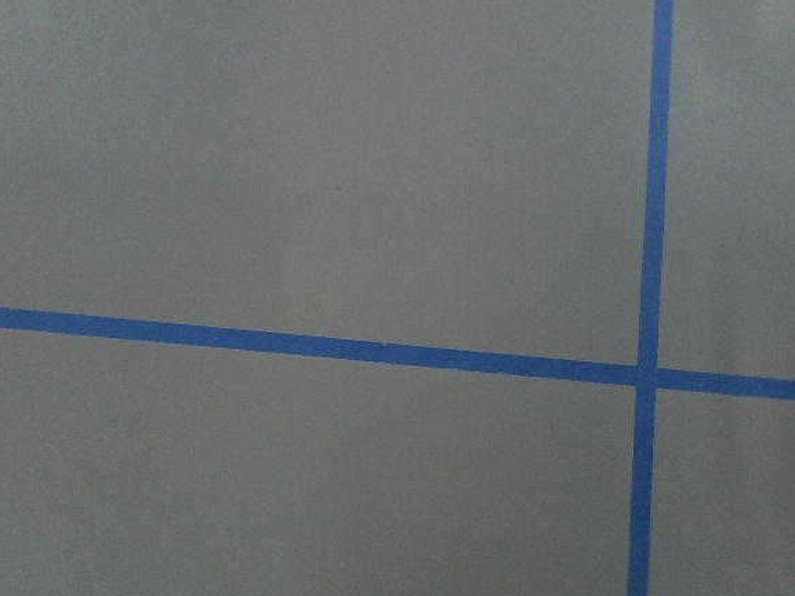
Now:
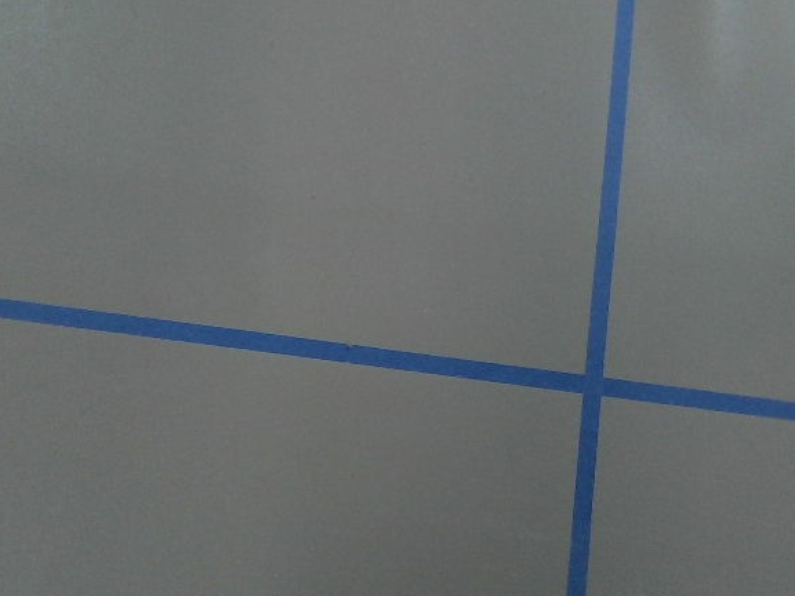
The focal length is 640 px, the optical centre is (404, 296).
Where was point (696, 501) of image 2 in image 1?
[763, 497]
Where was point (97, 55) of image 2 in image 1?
[103, 47]
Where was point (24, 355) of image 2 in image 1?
[41, 367]
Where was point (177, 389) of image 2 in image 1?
[203, 397]
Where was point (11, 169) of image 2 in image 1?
[19, 171]
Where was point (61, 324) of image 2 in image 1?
[79, 333]
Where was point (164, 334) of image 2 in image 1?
[187, 339]
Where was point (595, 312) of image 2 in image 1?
[645, 298]
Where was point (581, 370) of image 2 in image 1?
[633, 361]
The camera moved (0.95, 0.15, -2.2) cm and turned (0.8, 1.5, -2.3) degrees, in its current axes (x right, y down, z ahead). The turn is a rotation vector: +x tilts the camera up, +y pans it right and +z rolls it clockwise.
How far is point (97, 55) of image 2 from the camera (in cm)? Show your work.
In image 1: (103, 47)
Lens distortion: small
With the camera's turn undone = (103, 47) rotated by (-0.8, -1.5, 2.3) degrees = (94, 42)
Parallax in y = 42 - 55 = -13 px
Pixels from centre = 42 - 296 = -254 px
Depth = (focal length · move down - pixels from centre · move ahead) / parallax = (640 · 0.15 - (-254) · (-2.2)) / (-13) = (96 - 558.8) / (-13) = -462.8 / (-13) = 35.6 cm
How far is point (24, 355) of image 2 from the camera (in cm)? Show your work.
In image 1: (41, 367)
Lens distortion: small
With the camera's turn undone = (41, 367) rotated by (-0.8, -1.5, 2.3) degrees = (15, 362)
Parallax in x = 15 - 24 = -9 px, too small to triangulate
Depth by eye ≈ 33.0 cm
